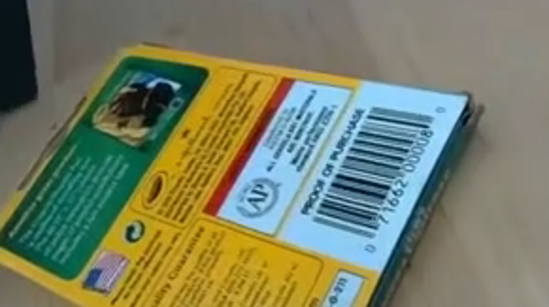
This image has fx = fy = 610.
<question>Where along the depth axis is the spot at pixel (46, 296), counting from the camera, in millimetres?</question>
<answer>143</answer>
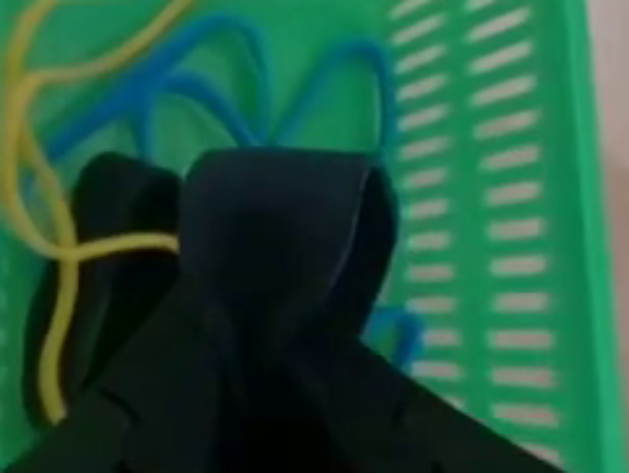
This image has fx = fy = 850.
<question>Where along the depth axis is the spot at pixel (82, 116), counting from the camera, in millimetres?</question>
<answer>179</answer>
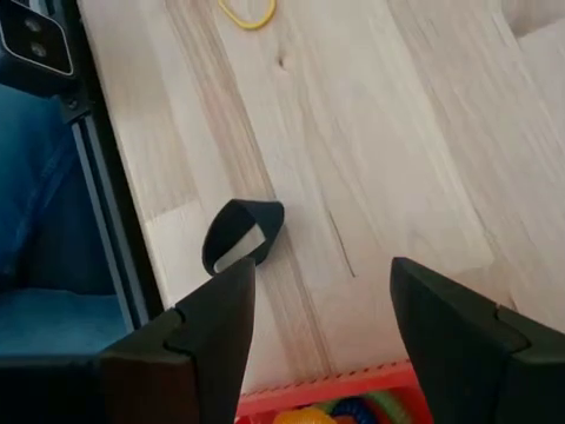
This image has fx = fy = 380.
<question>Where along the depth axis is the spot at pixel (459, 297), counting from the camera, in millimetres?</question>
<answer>80</answer>
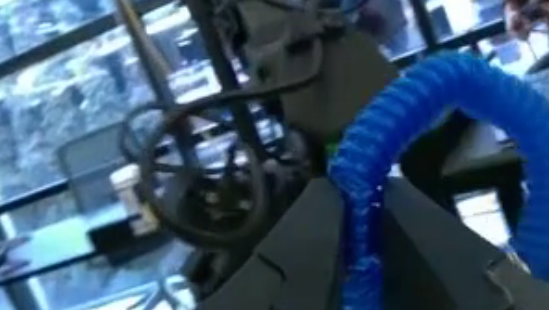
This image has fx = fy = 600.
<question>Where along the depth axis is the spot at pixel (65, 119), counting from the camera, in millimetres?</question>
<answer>3616</answer>
